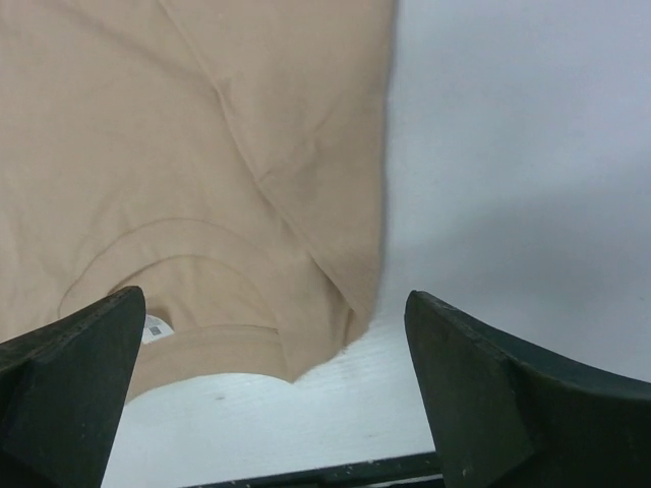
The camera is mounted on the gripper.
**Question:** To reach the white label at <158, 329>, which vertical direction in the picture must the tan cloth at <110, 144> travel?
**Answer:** Down

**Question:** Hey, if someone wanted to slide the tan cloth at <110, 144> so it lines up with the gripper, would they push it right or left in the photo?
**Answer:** Right

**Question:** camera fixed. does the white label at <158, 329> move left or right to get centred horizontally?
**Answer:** Right

